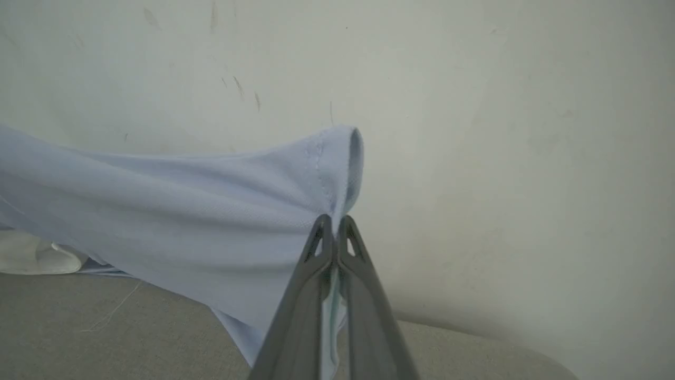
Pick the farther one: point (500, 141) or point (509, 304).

point (509, 304)

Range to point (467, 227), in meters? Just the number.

0.319

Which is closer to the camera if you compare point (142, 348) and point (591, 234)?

point (142, 348)

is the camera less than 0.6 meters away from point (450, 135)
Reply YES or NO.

YES

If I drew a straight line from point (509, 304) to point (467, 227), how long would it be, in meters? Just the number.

0.173

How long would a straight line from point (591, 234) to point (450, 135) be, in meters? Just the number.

0.215

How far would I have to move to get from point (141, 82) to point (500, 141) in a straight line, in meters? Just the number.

0.416

